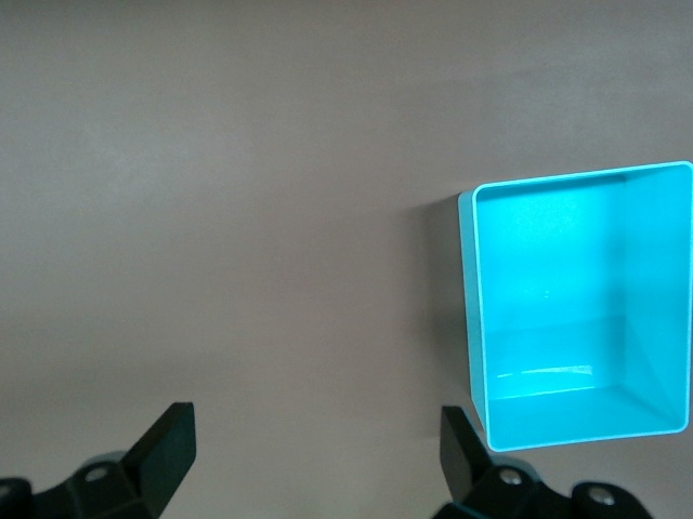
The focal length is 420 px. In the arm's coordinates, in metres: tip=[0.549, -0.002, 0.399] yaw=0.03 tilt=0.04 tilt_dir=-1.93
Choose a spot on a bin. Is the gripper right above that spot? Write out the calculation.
Bin: pixel (474, 324)
Spot straight below the gripper: (342, 260)
Gap right in the image ~ 0.167 m
Gap up in the image ~ -0.077 m
Image right, in the arm's axes = (cos(yaw), sin(yaw)) = (cos(0.03), sin(0.03)) = (1.000, 0.030)
Image up, in the arm's axes = (-sin(yaw), cos(yaw)) = (-0.030, 1.000)
Move = gap right * image right + gap up * image up = 0.167 * (1.000, 0.030) + (-0.077) * (-0.030, 1.000) = (0.169, -0.072) m
New position = tip + move = (0.549, -0.002) + (0.169, -0.072) = (0.718, -0.074) m
Length of the move = sqrt(0.169**2 + (-0.072)**2) = 0.184 m
Lined up (within 0.02 m)? 0.184 >= 0.02, so no
